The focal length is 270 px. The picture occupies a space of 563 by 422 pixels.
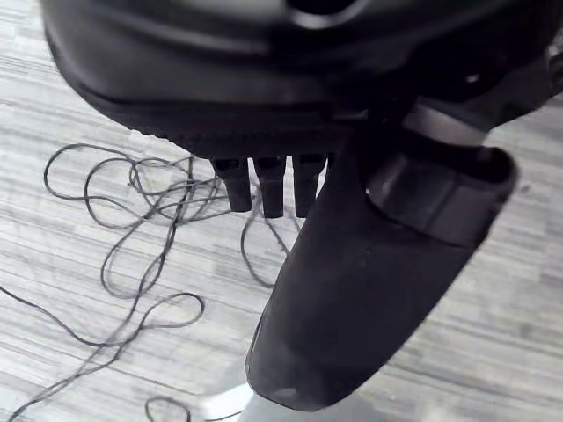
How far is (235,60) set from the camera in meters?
0.046

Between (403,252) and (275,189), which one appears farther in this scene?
(275,189)

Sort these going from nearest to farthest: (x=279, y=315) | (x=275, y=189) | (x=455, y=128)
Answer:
(x=455, y=128)
(x=279, y=315)
(x=275, y=189)

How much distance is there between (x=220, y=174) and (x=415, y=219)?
10.5 cm

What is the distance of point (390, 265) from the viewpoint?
0.175 feet

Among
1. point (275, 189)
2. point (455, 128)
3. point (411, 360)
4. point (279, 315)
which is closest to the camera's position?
point (455, 128)

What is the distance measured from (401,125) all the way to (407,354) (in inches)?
26.37

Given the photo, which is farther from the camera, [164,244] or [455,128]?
[164,244]

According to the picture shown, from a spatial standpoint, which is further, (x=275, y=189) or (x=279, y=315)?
(x=275, y=189)

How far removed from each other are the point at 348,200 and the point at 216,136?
1.59 inches

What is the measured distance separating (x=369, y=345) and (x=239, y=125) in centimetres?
6.2

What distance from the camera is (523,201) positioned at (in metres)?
0.615

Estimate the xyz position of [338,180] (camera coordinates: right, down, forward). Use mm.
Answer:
(9, -8, 54)

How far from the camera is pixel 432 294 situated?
2.19 inches

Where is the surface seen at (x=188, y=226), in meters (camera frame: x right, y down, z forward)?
(-0.258, 0.009, 0.654)

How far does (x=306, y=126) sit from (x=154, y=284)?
0.702m

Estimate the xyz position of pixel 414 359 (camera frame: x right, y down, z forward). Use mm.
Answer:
(268, 303, 595)

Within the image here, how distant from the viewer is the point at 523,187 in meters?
0.617

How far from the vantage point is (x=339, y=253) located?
0.183 ft

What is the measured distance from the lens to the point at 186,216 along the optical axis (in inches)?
25.82

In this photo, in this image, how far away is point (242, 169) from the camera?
0.133m

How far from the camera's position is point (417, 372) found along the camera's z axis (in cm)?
59.3

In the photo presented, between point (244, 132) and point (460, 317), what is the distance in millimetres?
698
